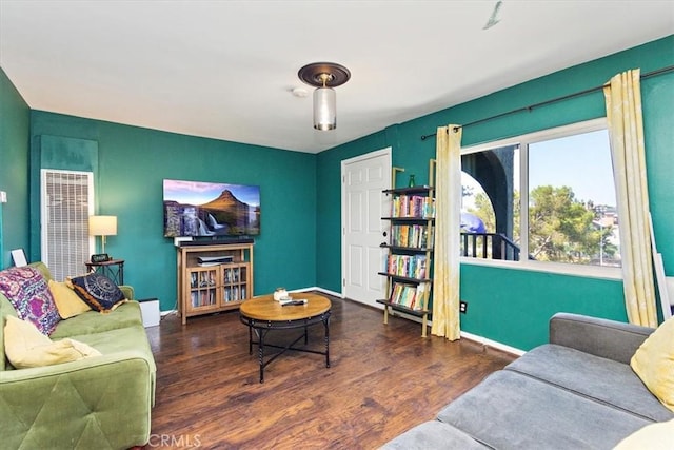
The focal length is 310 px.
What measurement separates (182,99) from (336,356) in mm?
2829

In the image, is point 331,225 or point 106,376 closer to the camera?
point 106,376

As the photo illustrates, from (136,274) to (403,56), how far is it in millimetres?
3858

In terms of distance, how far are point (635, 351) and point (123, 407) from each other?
2.54 meters

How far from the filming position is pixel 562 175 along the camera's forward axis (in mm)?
2562

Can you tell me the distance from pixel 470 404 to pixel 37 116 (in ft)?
15.4

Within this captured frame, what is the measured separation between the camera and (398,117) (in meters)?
3.68

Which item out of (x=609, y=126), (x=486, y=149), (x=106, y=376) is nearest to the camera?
(x=106, y=376)

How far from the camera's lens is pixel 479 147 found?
3098mm

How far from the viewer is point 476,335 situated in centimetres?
308

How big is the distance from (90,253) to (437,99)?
417 centimetres

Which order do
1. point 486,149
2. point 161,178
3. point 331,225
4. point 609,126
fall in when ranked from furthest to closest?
point 331,225, point 161,178, point 486,149, point 609,126

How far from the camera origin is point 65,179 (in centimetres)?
345

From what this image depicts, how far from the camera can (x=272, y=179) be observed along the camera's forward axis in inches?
196

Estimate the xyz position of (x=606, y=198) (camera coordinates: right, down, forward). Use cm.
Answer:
(200, -20, 232)

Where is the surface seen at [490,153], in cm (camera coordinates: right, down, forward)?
(151, -71, 308)

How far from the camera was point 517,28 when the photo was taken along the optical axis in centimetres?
196

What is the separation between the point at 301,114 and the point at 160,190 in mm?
2130

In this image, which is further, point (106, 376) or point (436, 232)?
point (436, 232)

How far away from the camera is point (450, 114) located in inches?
131

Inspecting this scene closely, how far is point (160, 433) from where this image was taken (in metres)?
1.75

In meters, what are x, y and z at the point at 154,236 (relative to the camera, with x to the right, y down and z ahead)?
(-2.35, 0.15, 4.01)
